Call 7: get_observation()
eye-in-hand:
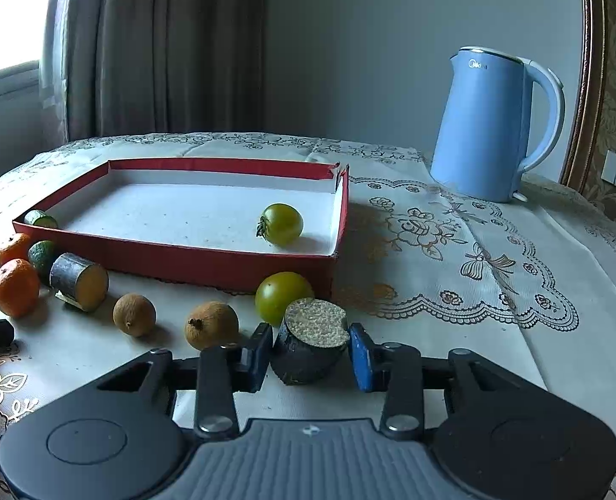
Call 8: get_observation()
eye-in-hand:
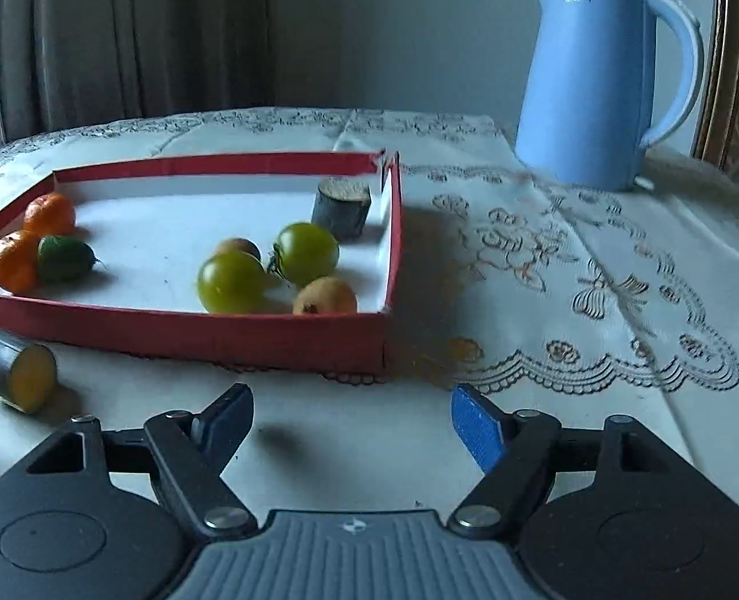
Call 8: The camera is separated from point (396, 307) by 22.5 cm.
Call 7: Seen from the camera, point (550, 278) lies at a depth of 24.6 cm.
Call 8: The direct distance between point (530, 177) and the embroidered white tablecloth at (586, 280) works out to 18.3 cm.
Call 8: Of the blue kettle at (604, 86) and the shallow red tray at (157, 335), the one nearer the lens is the shallow red tray.
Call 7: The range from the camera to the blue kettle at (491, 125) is 36.9 cm.
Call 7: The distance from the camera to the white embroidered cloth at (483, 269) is 24.8 cm.
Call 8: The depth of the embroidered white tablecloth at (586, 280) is 24.7 cm.
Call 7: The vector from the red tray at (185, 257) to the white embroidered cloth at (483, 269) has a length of 23.8 cm.
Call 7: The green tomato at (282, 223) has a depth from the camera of 24.4 cm.
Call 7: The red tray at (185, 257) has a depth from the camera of 19.3 cm.
